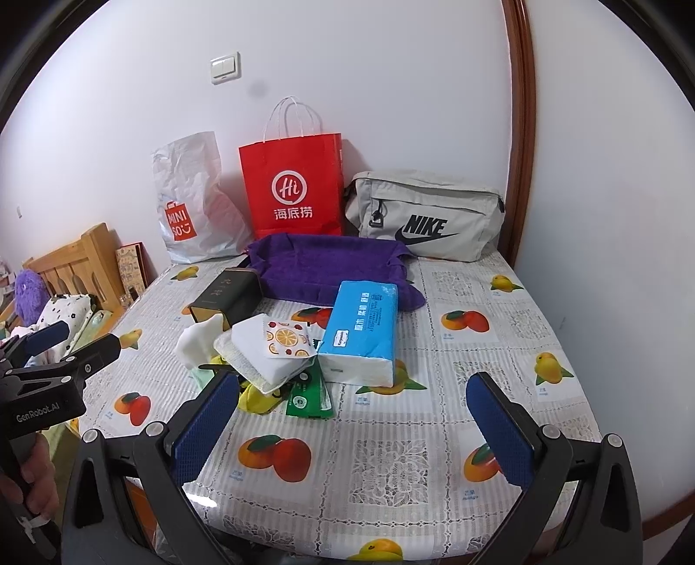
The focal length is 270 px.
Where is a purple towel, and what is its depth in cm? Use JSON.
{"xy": [298, 267], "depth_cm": 56.9}
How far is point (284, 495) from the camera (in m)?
0.206
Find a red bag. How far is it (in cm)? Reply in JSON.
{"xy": [293, 177], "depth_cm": 56.1}
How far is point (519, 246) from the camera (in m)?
0.696
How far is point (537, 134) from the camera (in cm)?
49.6
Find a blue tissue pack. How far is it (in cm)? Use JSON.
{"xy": [358, 346], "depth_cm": 30.5}
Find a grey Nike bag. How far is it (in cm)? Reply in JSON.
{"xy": [440, 216], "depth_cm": 54.4}
